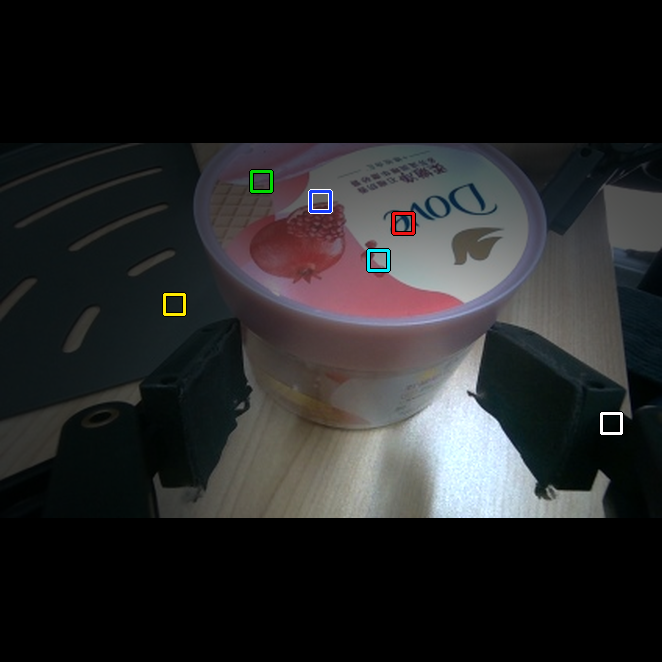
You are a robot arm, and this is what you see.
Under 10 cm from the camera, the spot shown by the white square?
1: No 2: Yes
2: Yes

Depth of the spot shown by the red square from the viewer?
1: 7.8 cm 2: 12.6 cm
1: 7.8 cm

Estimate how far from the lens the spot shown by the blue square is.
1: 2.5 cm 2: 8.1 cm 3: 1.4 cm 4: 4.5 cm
2: 8.1 cm

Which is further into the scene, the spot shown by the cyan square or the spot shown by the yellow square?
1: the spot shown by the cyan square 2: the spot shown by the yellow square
2: the spot shown by the yellow square

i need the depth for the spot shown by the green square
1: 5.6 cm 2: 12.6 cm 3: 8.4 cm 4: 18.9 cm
3: 8.4 cm

